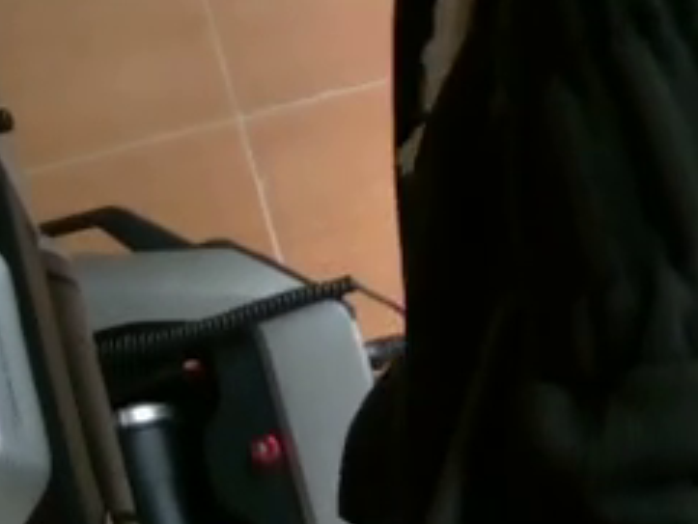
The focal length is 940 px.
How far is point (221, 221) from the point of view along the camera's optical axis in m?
1.223

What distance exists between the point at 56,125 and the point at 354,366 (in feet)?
1.621

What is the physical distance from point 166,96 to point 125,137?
0.072 metres

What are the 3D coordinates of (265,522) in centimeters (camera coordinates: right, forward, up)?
(-9.0, 104.9, -28.9)

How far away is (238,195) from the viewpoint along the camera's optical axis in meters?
1.225

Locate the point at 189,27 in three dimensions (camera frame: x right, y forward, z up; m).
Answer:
(-0.193, 1.279, 0.297)

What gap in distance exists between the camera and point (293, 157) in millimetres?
1227

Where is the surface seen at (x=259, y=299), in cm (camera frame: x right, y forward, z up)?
(-9.5, 109.1, -4.3)

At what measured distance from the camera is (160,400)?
1.073 metres

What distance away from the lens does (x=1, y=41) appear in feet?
4.327

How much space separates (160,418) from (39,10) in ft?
1.893

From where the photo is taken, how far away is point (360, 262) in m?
1.188

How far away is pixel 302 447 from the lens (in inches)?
42.46

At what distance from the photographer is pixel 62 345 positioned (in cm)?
48.4

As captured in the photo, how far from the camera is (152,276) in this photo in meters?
1.103
